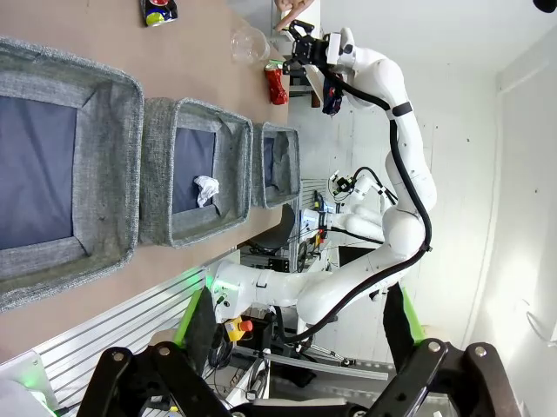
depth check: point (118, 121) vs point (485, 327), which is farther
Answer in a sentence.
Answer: That would be point (485, 327).
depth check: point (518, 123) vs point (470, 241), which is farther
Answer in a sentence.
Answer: That would be point (470, 241).
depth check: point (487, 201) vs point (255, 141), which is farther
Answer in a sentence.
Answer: That would be point (487, 201).
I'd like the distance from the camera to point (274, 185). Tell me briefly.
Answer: Roughly 1.0 m.
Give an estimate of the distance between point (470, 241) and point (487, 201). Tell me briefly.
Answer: Best guess: 0.5 m.
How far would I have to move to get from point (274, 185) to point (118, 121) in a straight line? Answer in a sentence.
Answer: It's about 0.7 m.
